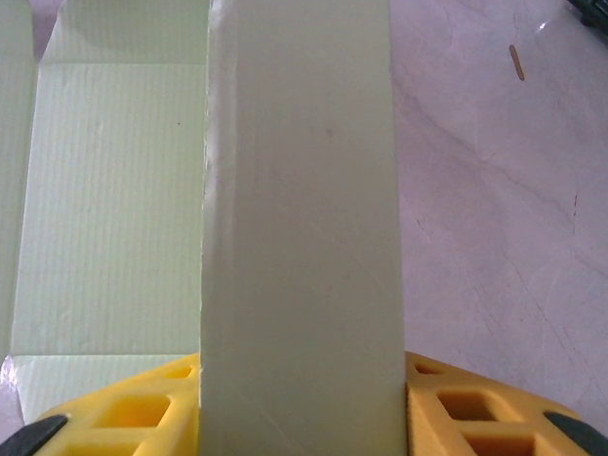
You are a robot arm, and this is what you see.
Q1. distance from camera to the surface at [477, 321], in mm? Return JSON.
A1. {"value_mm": 225}

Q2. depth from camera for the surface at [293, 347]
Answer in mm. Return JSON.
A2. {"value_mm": 68}

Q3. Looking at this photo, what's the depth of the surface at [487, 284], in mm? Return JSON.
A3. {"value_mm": 236}

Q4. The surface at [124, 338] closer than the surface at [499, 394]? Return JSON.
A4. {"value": false}

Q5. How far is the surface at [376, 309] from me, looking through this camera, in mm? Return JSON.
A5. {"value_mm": 71}

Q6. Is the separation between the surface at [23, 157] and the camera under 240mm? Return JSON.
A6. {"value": true}

